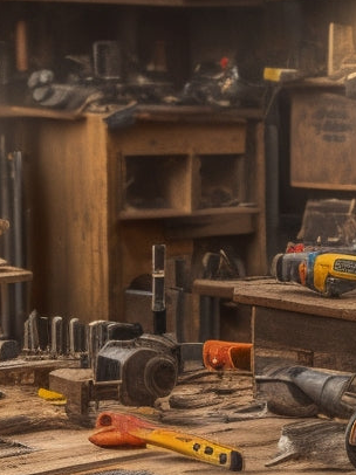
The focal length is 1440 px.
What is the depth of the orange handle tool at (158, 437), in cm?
283.9
